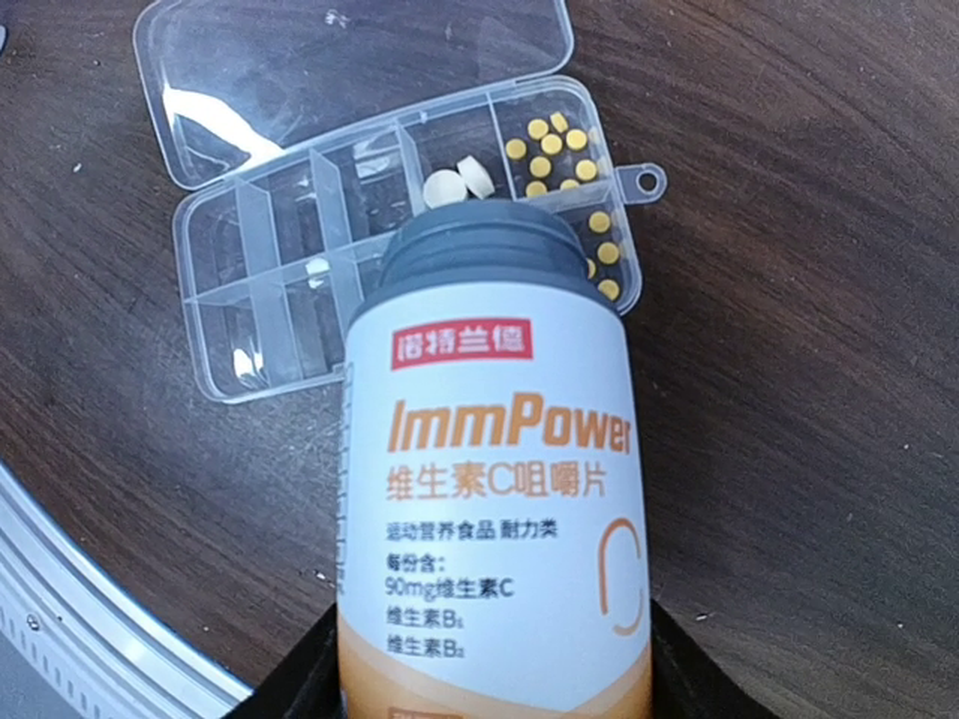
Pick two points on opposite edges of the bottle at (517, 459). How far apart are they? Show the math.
Real size ≈ 4.4 cm
Edges: (342, 459), (639, 459)
Size in pixels = 639 - 342 = 297 px
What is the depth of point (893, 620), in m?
0.13
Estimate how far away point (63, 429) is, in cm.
16.4
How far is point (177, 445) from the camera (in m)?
0.15
